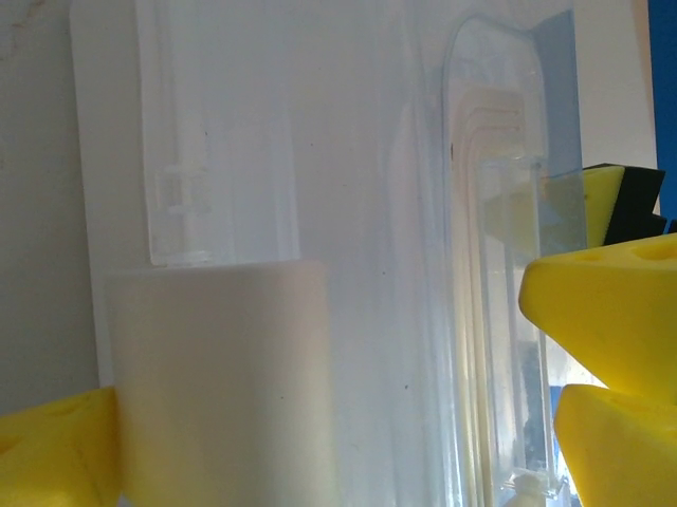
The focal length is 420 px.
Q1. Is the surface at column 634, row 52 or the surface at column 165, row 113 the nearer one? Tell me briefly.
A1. The surface at column 165, row 113.

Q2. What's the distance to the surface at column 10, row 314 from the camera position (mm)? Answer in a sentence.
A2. That's 126mm.

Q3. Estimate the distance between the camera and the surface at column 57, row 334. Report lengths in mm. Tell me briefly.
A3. Close to 136mm.

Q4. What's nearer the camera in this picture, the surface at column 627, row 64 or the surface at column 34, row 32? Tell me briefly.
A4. Closer: the surface at column 34, row 32

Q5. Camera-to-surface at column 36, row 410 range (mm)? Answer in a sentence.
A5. It's about 79mm away.

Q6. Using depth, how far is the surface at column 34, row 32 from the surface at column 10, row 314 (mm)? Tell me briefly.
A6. Straight line: 91mm.

